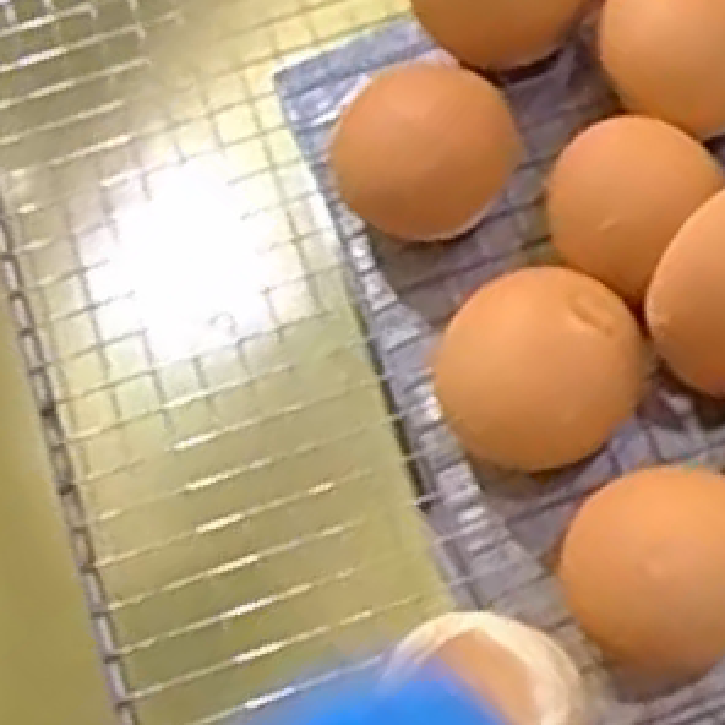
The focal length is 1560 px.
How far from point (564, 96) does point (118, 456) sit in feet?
0.84

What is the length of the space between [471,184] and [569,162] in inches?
1.68

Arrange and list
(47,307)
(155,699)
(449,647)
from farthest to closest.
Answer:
(47,307) > (155,699) > (449,647)

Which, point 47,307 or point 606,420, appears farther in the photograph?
point 47,307

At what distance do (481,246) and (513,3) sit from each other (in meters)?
0.11

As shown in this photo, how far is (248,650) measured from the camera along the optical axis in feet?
2.06

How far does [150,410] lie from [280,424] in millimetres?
56

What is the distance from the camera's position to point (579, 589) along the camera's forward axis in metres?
0.59

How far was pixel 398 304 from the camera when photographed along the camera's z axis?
683 millimetres

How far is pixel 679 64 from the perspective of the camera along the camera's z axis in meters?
0.66

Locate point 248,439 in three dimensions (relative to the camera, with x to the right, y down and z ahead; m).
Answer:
(-0.048, 0.033, 0.666)

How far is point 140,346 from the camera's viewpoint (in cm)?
68.1

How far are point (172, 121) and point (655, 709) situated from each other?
34.3cm

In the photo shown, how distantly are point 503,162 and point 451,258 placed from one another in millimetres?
49

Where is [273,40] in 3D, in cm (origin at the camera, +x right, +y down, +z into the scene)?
(-4.1, -15.1, 73.9)

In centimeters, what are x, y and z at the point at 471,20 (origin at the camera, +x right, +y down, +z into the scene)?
(4.9, -15.2, 69.2)

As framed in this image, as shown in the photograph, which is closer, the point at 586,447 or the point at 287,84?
the point at 586,447

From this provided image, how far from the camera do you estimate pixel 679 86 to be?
2.194ft

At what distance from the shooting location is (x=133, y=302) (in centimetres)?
69.4

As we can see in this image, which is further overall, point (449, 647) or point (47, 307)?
point (47, 307)

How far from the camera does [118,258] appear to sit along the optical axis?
0.70 m

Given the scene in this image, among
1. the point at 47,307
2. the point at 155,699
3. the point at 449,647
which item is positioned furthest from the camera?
the point at 47,307

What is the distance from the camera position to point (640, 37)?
2.170 feet
